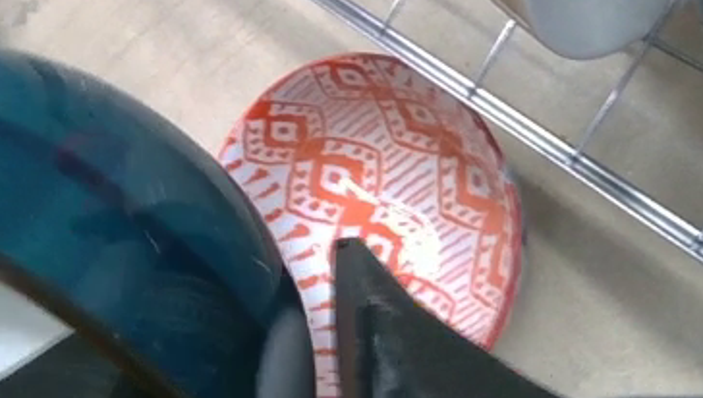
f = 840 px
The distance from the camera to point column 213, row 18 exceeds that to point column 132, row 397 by 29.8cm.
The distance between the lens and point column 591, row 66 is 28.1cm.
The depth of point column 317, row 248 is 31.6cm.
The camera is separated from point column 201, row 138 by 37.7cm.
